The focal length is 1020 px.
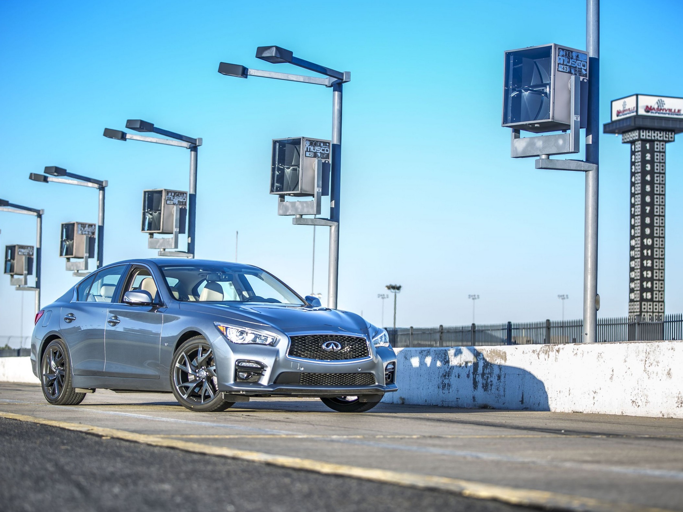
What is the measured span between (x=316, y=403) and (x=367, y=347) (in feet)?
9.97

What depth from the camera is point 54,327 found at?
456 inches

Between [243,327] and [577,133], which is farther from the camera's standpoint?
[577,133]

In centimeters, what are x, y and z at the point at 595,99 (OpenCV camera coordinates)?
(345, -212, 1380)

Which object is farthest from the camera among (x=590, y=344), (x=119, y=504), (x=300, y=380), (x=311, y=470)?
(x=590, y=344)

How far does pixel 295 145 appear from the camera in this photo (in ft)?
59.9

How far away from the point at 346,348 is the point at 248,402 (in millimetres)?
3007

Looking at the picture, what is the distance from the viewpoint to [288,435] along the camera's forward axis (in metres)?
6.98

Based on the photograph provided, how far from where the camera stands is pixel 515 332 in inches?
1132

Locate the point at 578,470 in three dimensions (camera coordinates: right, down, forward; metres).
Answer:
(1.18, 1.07, 5.06)

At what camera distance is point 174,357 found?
31.8ft

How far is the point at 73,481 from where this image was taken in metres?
4.69

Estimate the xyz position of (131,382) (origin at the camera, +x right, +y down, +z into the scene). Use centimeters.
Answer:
(-212, 128, 1026)

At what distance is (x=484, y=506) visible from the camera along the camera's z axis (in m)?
3.96

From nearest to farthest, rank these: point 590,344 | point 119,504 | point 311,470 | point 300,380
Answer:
point 119,504 < point 311,470 < point 300,380 < point 590,344

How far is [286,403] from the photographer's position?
12173 millimetres

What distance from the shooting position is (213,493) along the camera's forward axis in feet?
14.2

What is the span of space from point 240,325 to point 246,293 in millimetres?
1428

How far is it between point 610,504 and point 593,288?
9.88m

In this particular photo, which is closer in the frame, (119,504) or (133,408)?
(119,504)

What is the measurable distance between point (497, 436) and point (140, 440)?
2483 mm

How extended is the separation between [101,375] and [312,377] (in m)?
2.67

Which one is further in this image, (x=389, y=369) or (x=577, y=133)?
(x=577, y=133)
